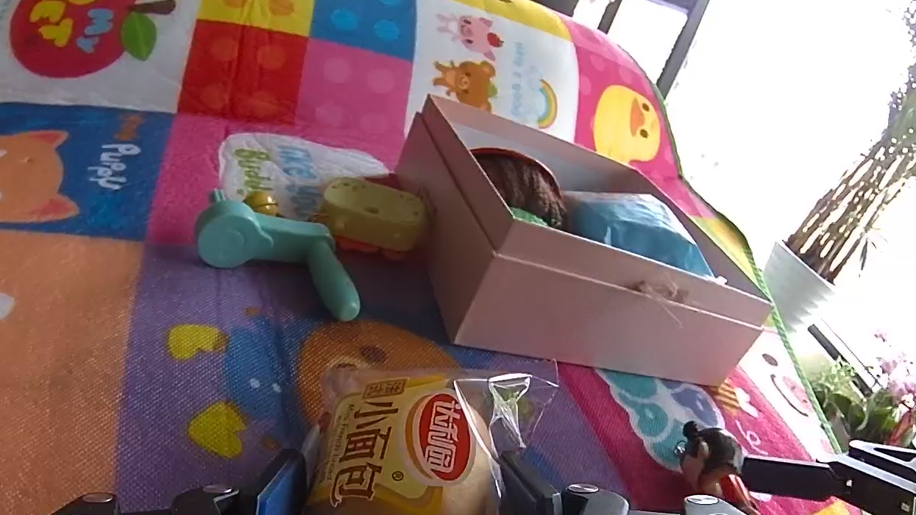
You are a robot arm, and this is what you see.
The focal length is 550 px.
If the gripper traveled in a straight line from the camera to each object, which trip would be longer, the teal toy at (263,244) or the potted plant?
Options: the potted plant | the teal toy
-> the potted plant
Suppose the potted plant is dragged straight away from the teal toy at (263,244). Which way does it move in the camera's view, right or left?
Options: right | left
-> right
Which side of the teal toy at (263,244) needs a block so the potted plant can't slide sideways into it, left or right, from the camera's view?
Options: right | left
-> right
Starting at the camera, which would the arm touch after the longer straight move, the yellow cheese-shaped toy at (374,211) or the potted plant?
Options: the potted plant | the yellow cheese-shaped toy
-> the potted plant
